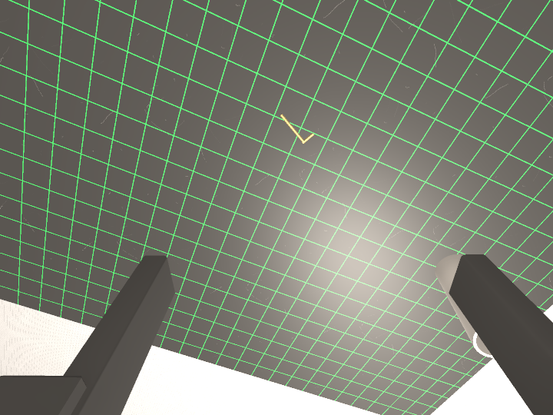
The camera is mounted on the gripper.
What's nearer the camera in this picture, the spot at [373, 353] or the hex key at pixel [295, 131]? hex key at pixel [295, 131]
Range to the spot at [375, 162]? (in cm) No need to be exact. 33
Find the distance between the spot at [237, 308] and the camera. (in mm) 437
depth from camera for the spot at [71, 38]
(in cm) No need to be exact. 29
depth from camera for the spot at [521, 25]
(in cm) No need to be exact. 27
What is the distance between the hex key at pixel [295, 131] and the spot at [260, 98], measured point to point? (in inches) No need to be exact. 2
